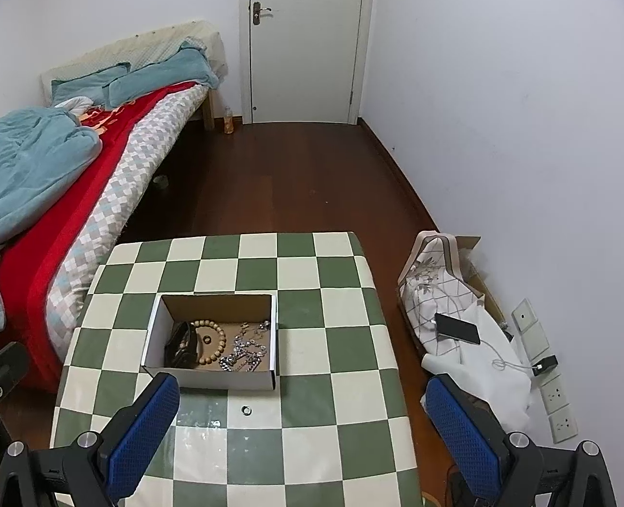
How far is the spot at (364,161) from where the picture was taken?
189.1 centimeters
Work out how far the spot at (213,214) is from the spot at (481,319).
122.6 centimeters
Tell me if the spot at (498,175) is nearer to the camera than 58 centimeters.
No
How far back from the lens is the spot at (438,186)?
126.1 centimeters
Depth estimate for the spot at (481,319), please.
80.6 centimeters
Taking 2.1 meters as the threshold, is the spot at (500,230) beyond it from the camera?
No
